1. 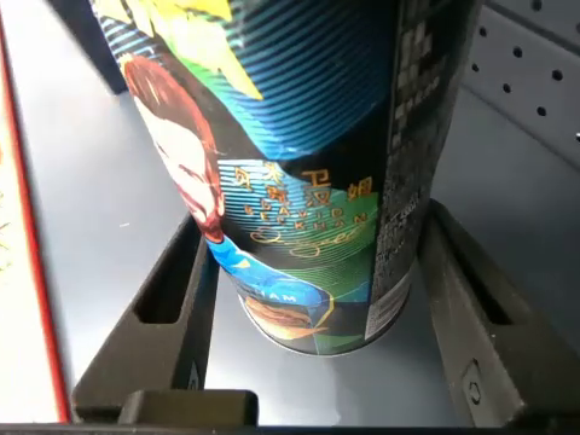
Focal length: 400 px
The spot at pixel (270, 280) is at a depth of 0.10 m.
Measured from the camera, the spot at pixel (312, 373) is 0.19 m away.
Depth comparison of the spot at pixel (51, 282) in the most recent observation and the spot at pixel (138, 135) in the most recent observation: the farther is the spot at pixel (138, 135) in the most recent observation.
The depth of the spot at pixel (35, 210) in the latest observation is 0.27 m.
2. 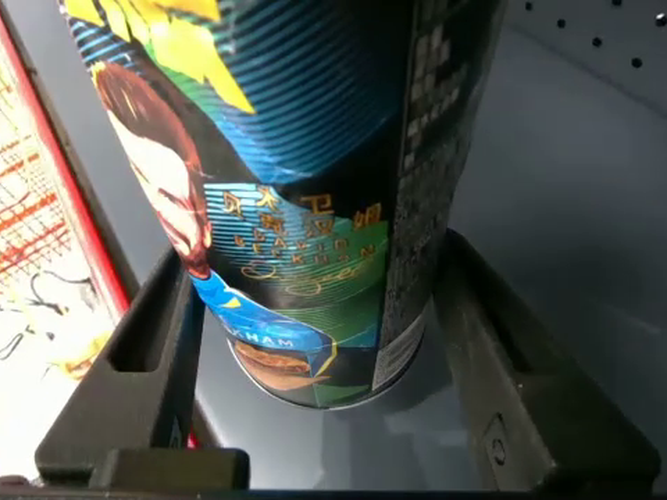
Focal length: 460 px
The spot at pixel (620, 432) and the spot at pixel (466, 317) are 0.04 m apart.
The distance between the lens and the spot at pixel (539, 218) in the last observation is 0.24 m.
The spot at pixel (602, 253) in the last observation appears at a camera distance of 0.23 m.
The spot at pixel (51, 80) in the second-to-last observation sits 0.35 m from the camera.
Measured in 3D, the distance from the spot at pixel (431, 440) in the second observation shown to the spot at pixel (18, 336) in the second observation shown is 1.30 m.
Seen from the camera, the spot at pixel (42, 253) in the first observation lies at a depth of 0.25 m.
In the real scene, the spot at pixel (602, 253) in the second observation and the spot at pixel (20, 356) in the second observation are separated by 1.33 m, point to point.
